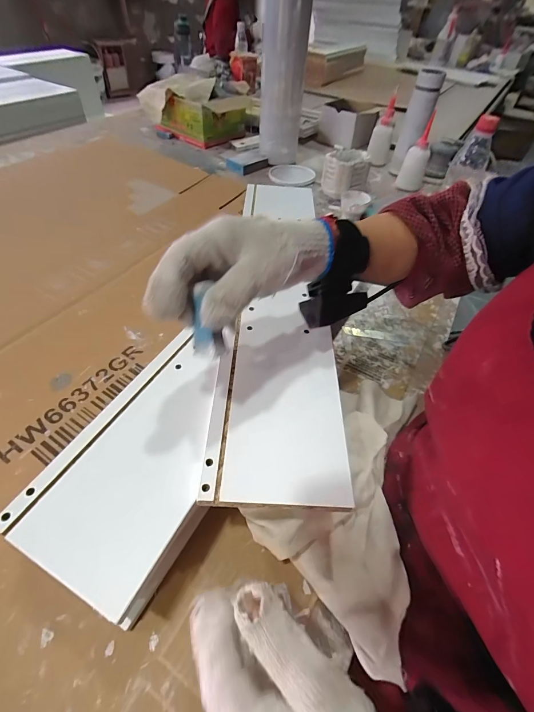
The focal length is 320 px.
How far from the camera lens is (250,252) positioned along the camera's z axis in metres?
0.23

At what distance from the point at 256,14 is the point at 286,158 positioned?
1735mm

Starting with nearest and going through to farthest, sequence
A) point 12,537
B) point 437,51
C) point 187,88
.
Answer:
1. point 12,537
2. point 187,88
3. point 437,51

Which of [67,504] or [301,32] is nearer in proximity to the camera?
[67,504]

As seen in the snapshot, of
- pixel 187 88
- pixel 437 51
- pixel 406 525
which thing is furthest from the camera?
pixel 437 51

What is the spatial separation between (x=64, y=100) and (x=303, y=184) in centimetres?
136.1

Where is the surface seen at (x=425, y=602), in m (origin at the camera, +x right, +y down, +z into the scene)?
(0.128, 0.199, 0.262)

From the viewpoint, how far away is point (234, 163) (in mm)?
856

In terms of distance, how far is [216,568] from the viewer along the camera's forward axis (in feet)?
0.97

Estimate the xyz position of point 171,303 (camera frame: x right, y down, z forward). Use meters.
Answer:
(-0.066, -0.036, 0.222)

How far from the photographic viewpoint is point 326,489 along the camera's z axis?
0.25m

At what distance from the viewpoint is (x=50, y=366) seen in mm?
425

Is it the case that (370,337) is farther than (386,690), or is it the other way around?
(370,337)

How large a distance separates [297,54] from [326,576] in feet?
3.31

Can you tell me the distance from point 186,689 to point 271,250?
0.34m

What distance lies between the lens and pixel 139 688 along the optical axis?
245 mm

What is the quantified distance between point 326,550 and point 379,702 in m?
0.10

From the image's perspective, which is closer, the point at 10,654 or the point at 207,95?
the point at 10,654

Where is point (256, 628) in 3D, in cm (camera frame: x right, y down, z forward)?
(-0.6, 15.1, 18.0)

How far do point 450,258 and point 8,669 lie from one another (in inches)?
19.56

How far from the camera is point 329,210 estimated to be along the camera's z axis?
2.596 ft

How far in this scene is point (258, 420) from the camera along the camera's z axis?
289 millimetres

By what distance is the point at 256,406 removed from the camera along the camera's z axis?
0.30 m
